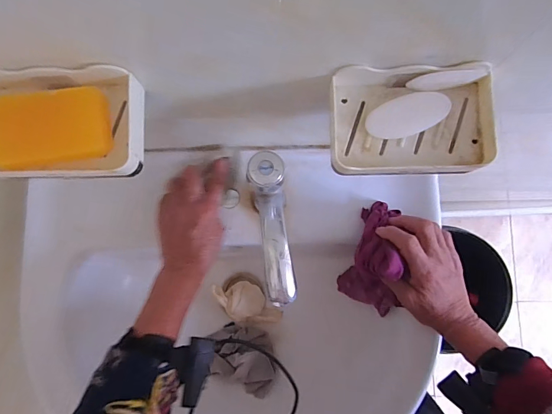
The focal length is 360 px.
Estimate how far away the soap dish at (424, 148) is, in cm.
30.7
